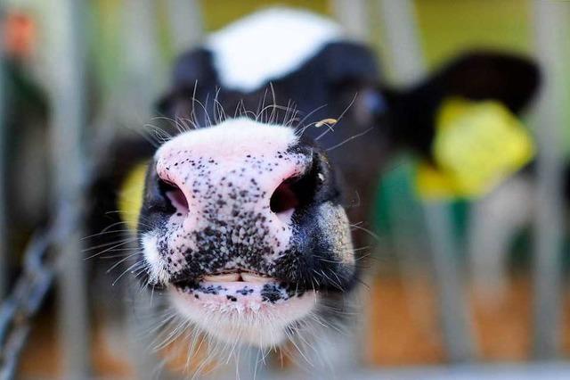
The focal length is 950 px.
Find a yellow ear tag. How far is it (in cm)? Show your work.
Pixel: (473, 150)
Edges: (419, 191), (517, 118)
Span in pixels = √((517 − 419)² + (191 − 118)²) = 122 px
Real span ≈ 8.0 cm
Depth = focal length × real span / span in pixels = 950 × 8.0 / 122 = 62.3 cm
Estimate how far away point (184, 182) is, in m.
0.360
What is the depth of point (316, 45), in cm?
57.1
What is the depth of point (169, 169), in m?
0.366
